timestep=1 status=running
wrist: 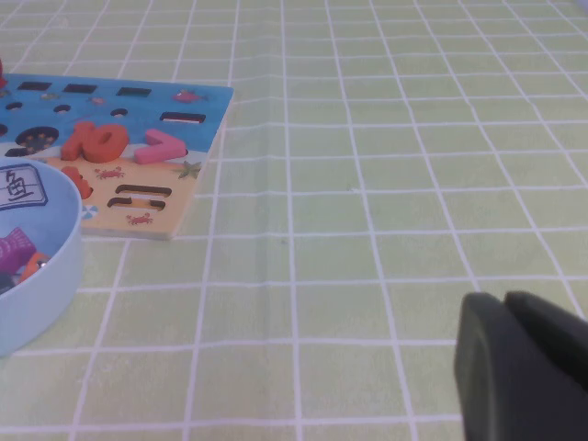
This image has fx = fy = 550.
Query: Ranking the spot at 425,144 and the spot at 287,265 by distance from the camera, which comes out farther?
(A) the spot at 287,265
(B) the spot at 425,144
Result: B
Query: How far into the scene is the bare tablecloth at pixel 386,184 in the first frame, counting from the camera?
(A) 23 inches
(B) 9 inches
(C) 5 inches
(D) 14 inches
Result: D
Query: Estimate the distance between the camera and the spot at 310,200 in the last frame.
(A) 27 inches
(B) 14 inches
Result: B
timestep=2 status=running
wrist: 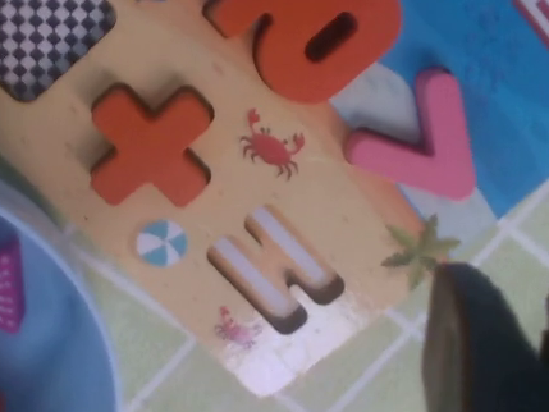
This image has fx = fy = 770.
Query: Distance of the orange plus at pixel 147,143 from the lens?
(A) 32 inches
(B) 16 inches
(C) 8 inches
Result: C
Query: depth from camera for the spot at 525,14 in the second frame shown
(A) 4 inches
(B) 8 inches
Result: B
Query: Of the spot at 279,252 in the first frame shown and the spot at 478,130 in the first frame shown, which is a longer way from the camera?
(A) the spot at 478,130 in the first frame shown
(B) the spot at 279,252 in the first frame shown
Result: A
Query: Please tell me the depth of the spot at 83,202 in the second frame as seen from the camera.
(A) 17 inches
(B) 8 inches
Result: B
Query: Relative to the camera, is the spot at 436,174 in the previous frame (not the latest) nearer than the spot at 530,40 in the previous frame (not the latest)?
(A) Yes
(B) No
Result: A
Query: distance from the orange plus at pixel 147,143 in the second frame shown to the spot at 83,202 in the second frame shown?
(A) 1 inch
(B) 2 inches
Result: A
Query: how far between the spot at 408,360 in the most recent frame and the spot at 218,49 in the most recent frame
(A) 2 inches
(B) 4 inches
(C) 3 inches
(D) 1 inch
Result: B
